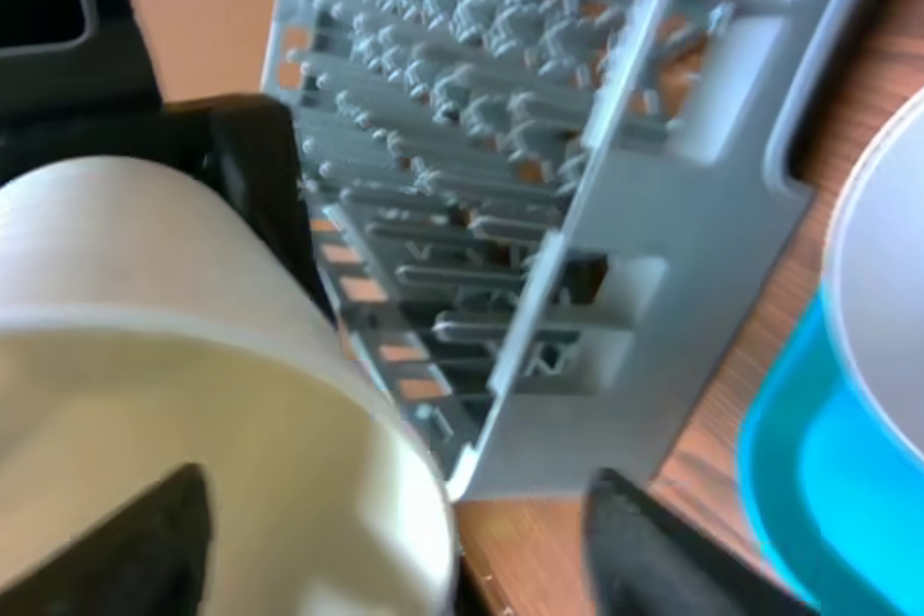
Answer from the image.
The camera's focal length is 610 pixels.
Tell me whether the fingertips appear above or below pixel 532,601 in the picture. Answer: above
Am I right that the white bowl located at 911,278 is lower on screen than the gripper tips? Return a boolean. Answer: false
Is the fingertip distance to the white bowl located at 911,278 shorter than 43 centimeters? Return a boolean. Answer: true
